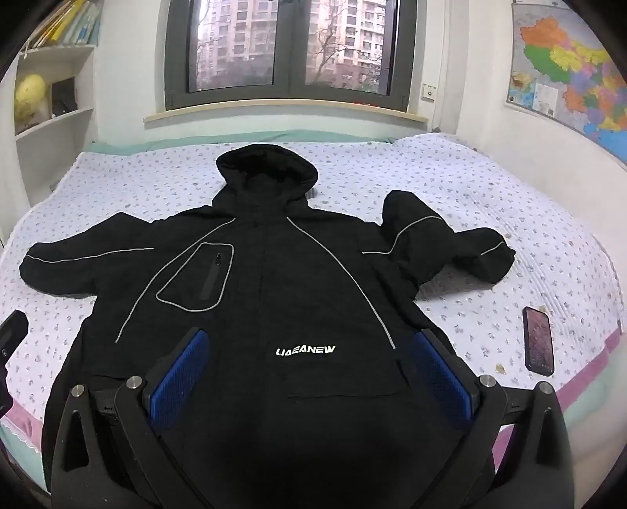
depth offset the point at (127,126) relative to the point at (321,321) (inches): 15.7
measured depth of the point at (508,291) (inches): 14.0
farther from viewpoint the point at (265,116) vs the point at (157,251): point at (265,116)
